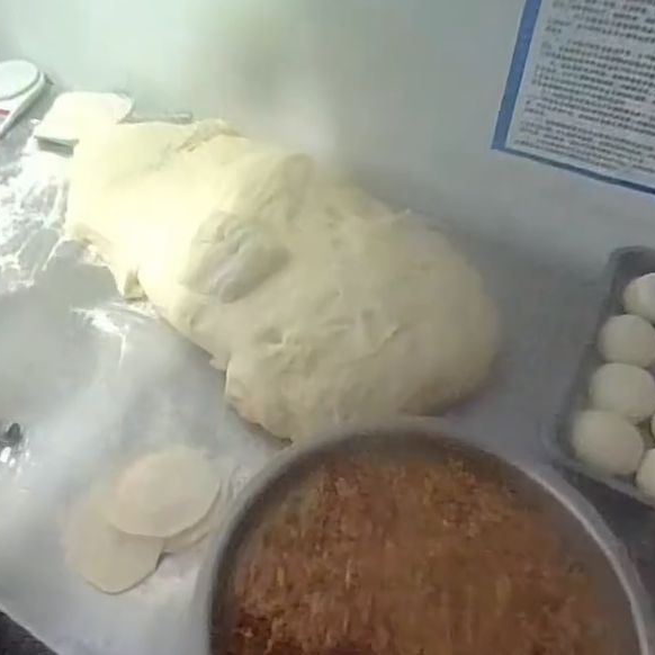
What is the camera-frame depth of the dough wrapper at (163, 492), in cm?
75.1
